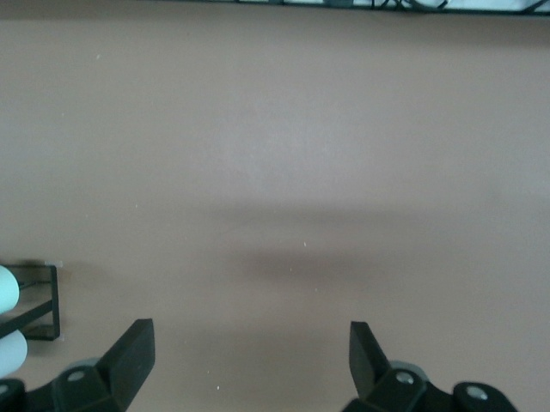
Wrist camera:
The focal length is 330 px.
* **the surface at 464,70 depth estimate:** 51.0 cm
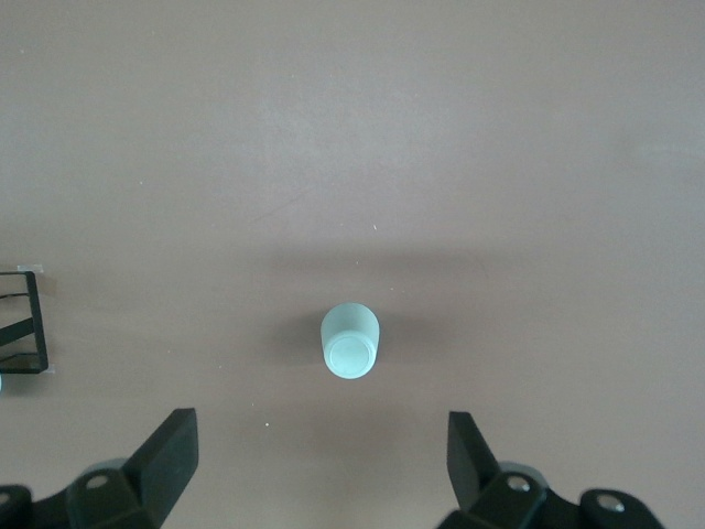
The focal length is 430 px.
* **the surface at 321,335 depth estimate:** 52.7 cm
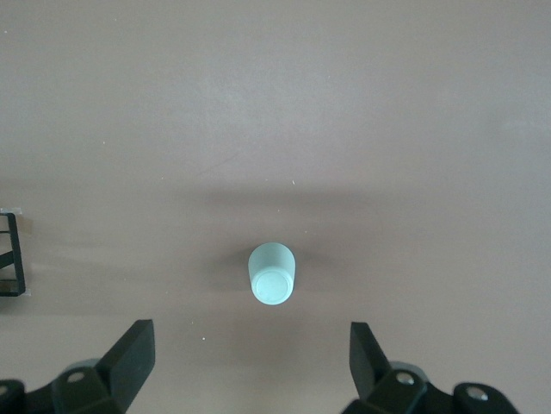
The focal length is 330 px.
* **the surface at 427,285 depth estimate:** 54.5 cm
